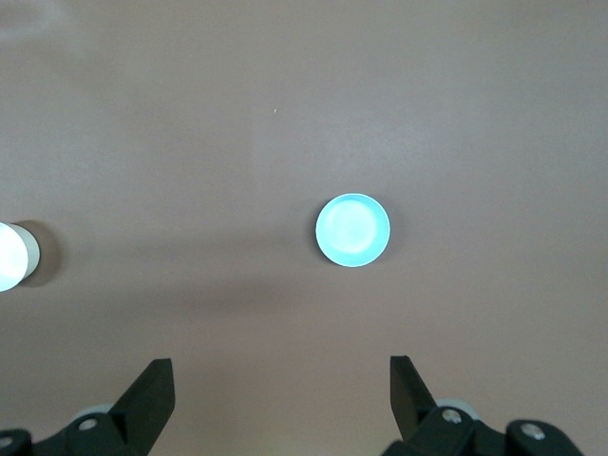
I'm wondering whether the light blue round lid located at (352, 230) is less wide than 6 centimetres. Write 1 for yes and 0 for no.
0
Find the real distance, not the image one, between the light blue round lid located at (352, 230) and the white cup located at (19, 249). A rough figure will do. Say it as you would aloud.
Fifty-six centimetres
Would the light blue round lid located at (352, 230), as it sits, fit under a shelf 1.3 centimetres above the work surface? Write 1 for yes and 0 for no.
0
